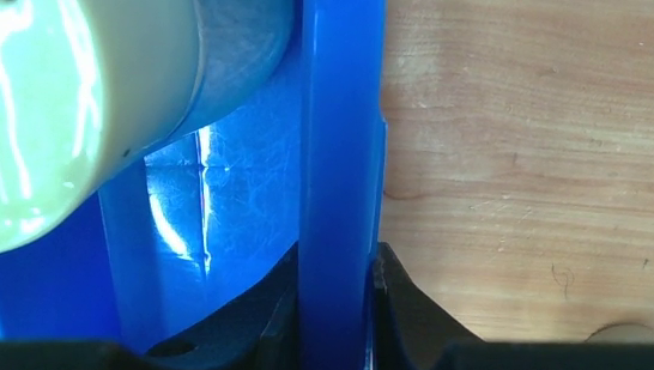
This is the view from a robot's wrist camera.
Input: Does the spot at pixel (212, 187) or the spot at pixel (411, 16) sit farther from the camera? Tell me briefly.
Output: The farther one is the spot at pixel (212, 187).
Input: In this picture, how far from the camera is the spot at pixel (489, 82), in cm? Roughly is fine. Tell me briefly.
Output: 16 cm.
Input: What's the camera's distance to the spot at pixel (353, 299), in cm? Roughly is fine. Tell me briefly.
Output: About 10 cm.
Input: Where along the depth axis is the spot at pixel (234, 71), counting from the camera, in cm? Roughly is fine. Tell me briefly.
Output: Roughly 13 cm.
